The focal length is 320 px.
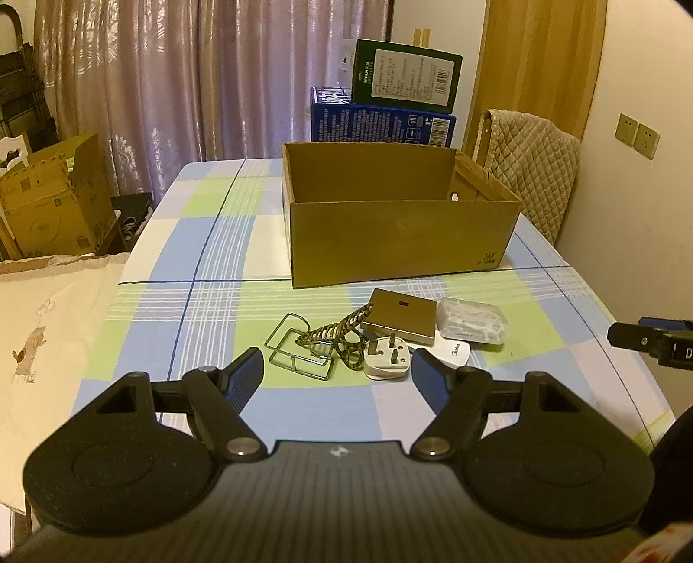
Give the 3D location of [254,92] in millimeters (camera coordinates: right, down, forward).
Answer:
(-396, -865, 1318)

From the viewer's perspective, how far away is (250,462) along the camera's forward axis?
56mm

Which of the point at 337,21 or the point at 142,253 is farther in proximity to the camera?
the point at 337,21

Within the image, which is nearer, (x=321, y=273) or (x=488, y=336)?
(x=488, y=336)

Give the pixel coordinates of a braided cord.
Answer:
(346, 336)

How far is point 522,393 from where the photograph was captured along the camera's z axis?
0.254 feet

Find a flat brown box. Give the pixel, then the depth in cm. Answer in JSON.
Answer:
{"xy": [400, 318], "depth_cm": 37.4}

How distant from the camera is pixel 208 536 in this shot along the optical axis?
3.5 centimetres

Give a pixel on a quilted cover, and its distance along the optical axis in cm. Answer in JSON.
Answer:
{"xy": [532, 182], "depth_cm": 84.3}

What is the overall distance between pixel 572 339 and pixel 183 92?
1.714 metres

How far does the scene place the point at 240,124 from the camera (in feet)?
4.623

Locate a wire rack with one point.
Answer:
[299,349]

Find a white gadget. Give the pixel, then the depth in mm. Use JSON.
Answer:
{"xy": [454, 353], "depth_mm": 346}

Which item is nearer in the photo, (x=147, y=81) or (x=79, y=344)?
(x=79, y=344)

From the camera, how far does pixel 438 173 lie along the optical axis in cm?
59.2

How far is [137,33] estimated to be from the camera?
3.194 ft

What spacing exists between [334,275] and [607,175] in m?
1.005

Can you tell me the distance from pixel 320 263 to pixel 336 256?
2.2 centimetres

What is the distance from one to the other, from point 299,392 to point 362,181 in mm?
401

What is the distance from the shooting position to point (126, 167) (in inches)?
56.14

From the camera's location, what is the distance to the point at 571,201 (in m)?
0.932

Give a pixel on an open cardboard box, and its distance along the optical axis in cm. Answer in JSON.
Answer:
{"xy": [398, 243], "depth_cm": 41.5}

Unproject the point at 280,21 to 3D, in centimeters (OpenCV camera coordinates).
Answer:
(-26.5, -115.4, 111.6)
